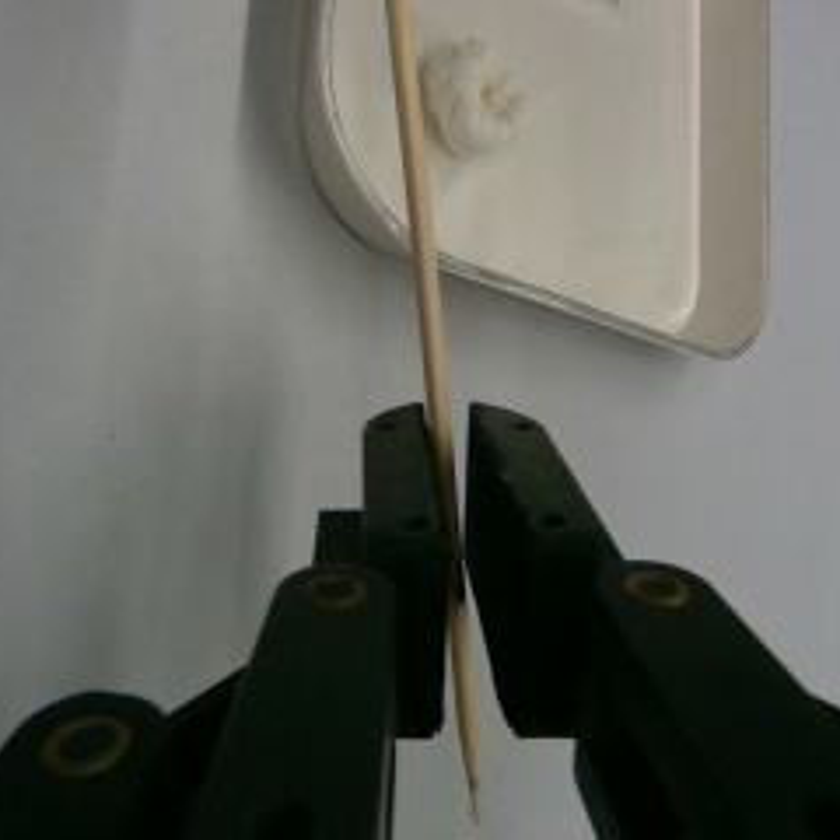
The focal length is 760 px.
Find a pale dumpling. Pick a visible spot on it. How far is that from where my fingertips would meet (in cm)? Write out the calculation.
Where the fingertips would meet: pixel (440, 463), depth ≈ 11.2 cm
Pale dumpling: pixel (470, 92), depth ≈ 15.2 cm
Ahead = object depth - fingertip depth = 15.2 - 11.2 = 4.0 cm
Right of the fingertips ≈ 0.9 cm
Down from the fingertips ≈ -7.2 cm
Straight-line distance = √(ahead² + right² + down²) = √(4.0² + 0.9² + (-7.2)²) = 8.3 cm
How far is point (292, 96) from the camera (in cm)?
14.1
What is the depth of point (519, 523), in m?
0.076
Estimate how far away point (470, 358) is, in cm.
16.6
